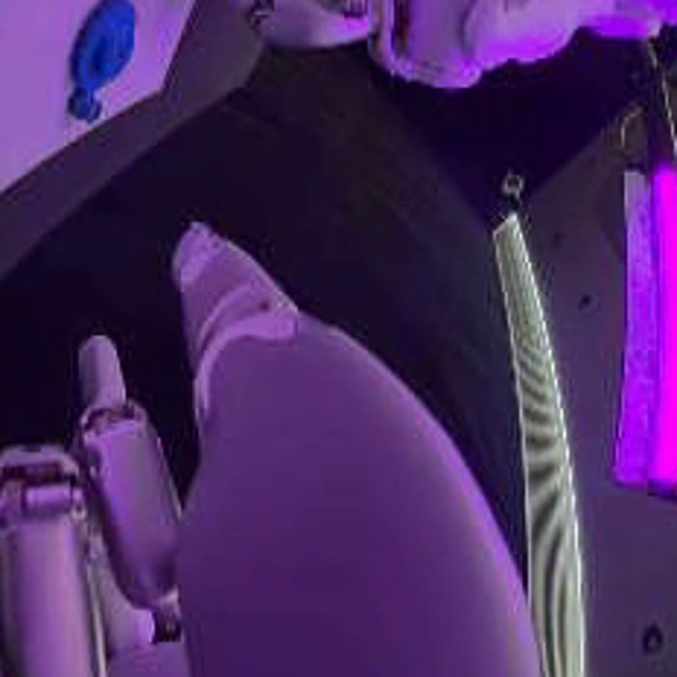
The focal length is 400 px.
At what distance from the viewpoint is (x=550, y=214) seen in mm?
3004

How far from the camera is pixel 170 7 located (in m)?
0.29

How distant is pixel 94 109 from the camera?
23.9 centimetres

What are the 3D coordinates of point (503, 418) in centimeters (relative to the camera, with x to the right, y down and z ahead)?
(94.2, 33.1, 217.4)

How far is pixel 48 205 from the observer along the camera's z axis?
0.934ft

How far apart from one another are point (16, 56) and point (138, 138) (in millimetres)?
280

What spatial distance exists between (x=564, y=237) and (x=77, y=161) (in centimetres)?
319.8

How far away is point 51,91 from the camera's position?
0.20 meters

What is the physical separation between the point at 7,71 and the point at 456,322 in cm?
212.6

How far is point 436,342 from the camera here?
1.84 metres

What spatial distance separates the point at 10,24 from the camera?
13.2 cm

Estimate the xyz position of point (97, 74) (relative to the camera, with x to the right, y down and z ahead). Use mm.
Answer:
(-157, -159, 224)

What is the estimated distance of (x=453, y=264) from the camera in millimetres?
2430

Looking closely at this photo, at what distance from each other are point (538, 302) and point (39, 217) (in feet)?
9.90

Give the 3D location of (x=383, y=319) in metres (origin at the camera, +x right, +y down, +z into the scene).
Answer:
(0.177, -0.060, 1.567)

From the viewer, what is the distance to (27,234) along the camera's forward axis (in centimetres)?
27.1
